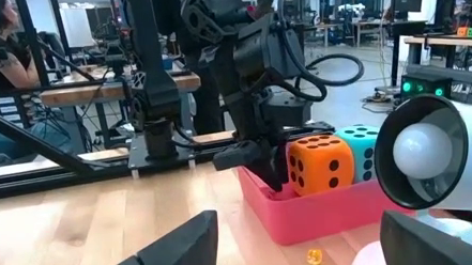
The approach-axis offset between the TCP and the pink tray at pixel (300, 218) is 274 mm.
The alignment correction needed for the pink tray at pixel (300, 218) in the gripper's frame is 23 mm right and 150 mm down.
